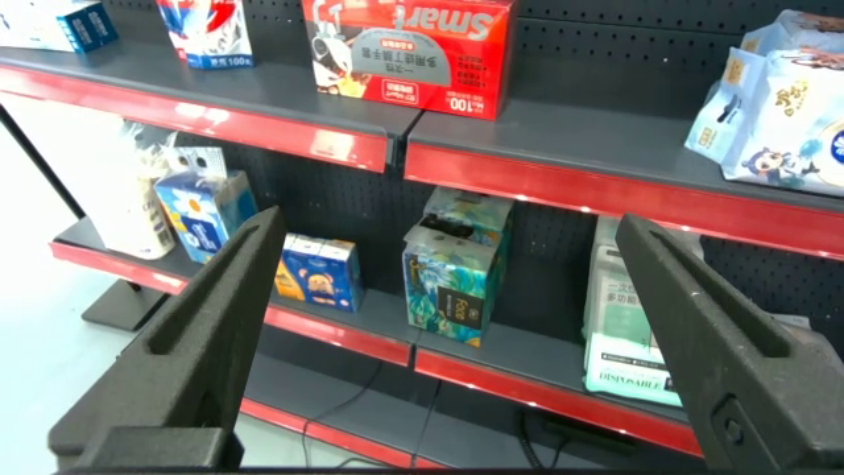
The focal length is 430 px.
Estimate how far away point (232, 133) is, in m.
0.53
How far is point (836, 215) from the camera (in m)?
0.37
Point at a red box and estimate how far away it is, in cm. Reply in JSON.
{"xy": [414, 53], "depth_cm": 47.5}
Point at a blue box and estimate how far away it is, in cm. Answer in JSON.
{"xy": [209, 203], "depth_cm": 71.2}
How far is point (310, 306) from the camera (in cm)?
76.9
